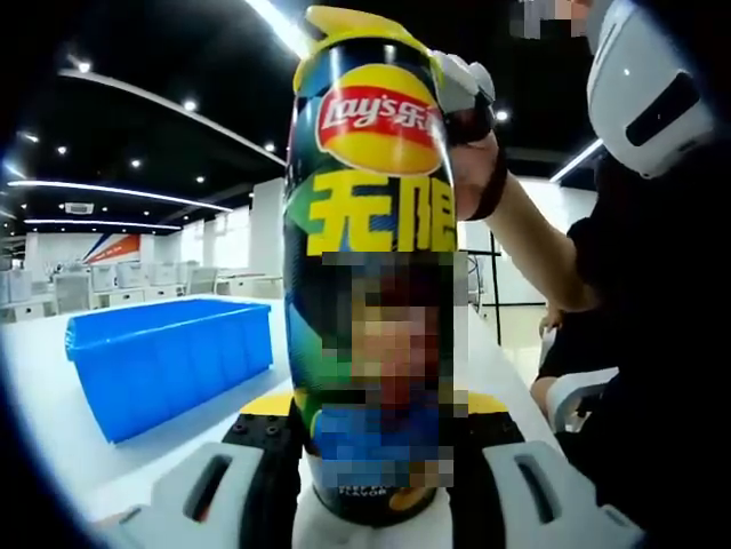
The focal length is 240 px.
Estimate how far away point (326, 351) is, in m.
0.064
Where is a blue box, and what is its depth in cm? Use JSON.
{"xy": [197, 355], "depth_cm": 15.5}
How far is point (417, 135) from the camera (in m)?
0.061
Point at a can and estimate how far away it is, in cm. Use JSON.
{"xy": [369, 197], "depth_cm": 5.9}
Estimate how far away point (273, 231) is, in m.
4.187
